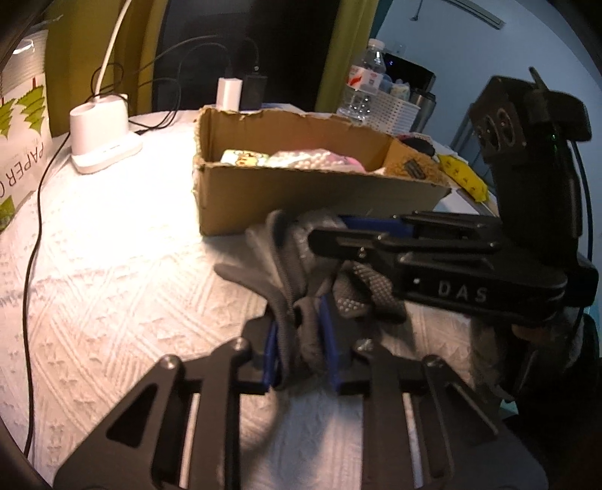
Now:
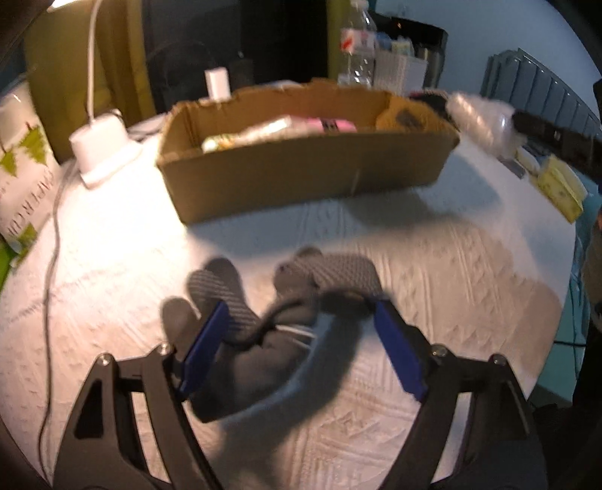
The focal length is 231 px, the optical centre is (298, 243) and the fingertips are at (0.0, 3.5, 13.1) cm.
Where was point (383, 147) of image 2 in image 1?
[396, 191]
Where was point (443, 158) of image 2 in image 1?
[434, 205]
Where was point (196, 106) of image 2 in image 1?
[219, 112]
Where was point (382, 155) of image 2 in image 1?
[392, 198]
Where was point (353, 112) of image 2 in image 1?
[359, 150]
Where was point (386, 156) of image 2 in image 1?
[395, 199]
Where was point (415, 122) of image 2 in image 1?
[420, 172]
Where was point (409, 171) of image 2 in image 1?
[408, 215]
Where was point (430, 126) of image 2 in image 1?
[431, 177]
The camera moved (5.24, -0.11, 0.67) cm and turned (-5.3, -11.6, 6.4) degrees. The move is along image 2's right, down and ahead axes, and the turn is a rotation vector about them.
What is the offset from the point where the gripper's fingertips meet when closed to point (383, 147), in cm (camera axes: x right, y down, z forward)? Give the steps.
Same point in image 1: (396, 191)
Lens distortion: noticeable, but triangulation still works here
With the camera's turn undone = (396, 191) rotated by (5.3, 11.6, -6.4) degrees = (452, 145)
Disparity in x = 452 − 383 = 69 px
Pixels from centre = 452 − 298 = 154 px
Depth = (focal length × move right − pixels from centre × move ahead) / disparity = (231 × 5.24 − 154 × 0.67) / 69 = (1210.44 − 103.18) / 69 = 1107.26 / 69 = 16.0 cm
Right of the camera ≈ 6.7 cm
Down from the camera ≈ -7.6 cm
From the fingertips = (right, down, depth) − fingertips = (6.7, -7.6, 16.0) − (0.0, 3.5, 13.1) = (6.7, -11.1, 2.9) cm
Between the fingers? no
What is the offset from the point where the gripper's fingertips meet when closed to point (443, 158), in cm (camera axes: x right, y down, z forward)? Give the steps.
Same point in image 1: (434, 205)
Lens distortion: noticeable, but triangulation still works here
With the camera's turn undone = (434, 205) rotated by (5.3, 11.6, -6.4) degrees = (504, 154)
Disparity in x = 504 − 443 = 61 px
Pixels from centre = 504 − 298 = 206 px
Depth = (focal length × move right − pixels from centre × move ahead) / disparity = (231 × 5.24 − 206 × 0.67) / 61 = (1210.44 − 138.02) / 61 = 1072.42 / 61 = 17.6 cm
Right of the camera ≈ 13.7 cm
Down from the camera ≈ -8.0 cm
From the fingertips = (right, down, depth) − fingertips = (13.7, -8.0, 17.6) − (0.0, 3.5, 13.1) = (13.7, -11.5, 4.5) cm
Between the fingers? no
